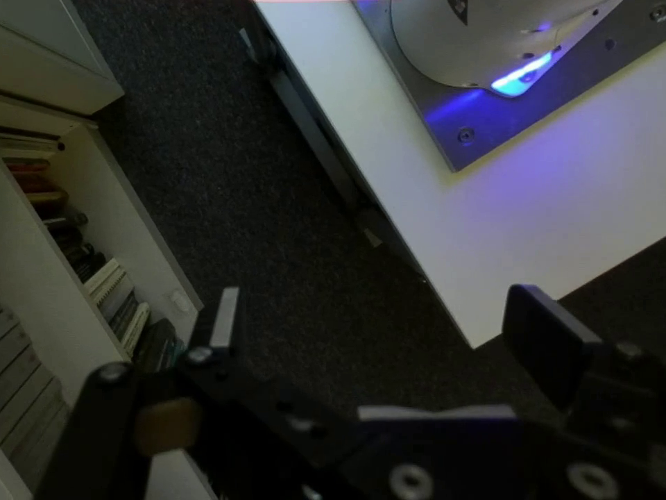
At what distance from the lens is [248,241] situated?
1.23 metres

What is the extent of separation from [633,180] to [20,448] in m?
0.84

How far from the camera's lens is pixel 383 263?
1.26 meters

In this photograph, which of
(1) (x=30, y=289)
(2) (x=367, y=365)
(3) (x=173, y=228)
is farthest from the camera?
(2) (x=367, y=365)

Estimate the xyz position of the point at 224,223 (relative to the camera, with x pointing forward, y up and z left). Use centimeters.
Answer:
(121.9, 7.0, 28.5)

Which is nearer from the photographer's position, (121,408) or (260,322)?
(121,408)

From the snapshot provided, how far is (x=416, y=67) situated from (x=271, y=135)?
77.7cm

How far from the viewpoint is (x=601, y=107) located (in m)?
0.49

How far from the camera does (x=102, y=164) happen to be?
109.6 centimetres

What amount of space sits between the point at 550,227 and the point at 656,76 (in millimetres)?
168

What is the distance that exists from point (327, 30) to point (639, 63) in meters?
0.30

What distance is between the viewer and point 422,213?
49.7cm

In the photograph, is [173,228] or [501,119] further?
[173,228]

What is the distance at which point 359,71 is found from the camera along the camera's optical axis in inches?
18.51

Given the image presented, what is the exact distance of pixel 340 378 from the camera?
1.31 m

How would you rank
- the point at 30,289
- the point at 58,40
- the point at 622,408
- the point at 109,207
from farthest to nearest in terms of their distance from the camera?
the point at 109,207 > the point at 58,40 > the point at 30,289 > the point at 622,408

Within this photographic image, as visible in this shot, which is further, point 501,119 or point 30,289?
point 30,289

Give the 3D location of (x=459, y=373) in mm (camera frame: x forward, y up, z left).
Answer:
(1330, -335, -338)

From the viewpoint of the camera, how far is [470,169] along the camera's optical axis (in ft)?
1.61

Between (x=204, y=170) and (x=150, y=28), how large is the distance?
14.42 inches

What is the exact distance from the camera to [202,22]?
3.725 ft

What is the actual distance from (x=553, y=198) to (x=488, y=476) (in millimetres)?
470

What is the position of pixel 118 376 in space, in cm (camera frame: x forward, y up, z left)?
(10.2, -2.8, 4.8)
